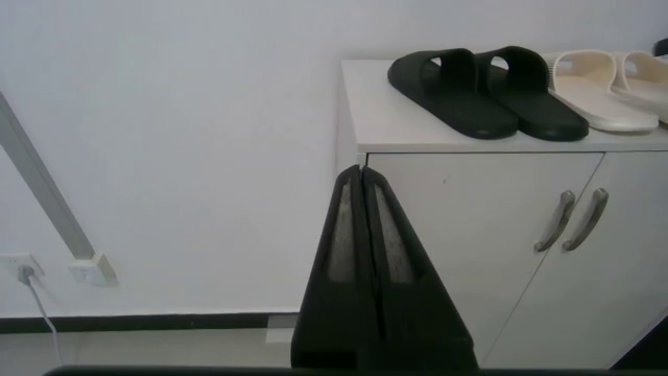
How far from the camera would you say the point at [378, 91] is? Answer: The camera is separated from the point at [378, 91] by 0.368 meters.
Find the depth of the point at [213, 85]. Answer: The point at [213, 85] lies at roughly 0.490 meters from the camera.
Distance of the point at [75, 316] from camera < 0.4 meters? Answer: no
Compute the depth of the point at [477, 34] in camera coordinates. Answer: The point at [477, 34] sits 0.475 meters from the camera.
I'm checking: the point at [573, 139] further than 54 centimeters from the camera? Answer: no
